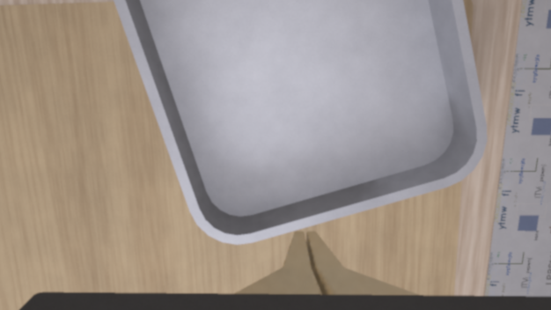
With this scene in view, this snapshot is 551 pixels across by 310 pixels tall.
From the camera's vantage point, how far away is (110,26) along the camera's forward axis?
0.305 metres

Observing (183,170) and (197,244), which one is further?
(197,244)

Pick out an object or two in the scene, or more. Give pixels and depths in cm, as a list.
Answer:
- tray (307, 104): 31.6 cm

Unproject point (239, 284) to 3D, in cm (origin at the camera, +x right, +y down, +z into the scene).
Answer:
(-2.9, 10.6, 35.0)

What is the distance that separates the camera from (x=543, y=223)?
4.241ft

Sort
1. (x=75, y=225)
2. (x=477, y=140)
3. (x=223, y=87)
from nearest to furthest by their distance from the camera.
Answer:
(x=477, y=140) < (x=223, y=87) < (x=75, y=225)

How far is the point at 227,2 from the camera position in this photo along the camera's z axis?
30.0 cm

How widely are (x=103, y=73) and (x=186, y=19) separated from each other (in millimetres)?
72

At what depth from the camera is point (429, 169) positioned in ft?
1.038

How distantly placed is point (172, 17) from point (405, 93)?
0.176m

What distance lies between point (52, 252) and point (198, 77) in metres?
0.183

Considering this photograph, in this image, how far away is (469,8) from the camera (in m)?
0.307

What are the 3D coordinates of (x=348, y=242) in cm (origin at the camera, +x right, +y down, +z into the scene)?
(5.8, 7.0, 34.4)

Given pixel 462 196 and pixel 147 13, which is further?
pixel 462 196

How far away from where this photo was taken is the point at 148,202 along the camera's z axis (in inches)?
13.12

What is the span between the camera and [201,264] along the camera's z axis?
346 millimetres

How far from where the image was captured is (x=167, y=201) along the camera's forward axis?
334mm

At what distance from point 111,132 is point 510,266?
135.8 cm
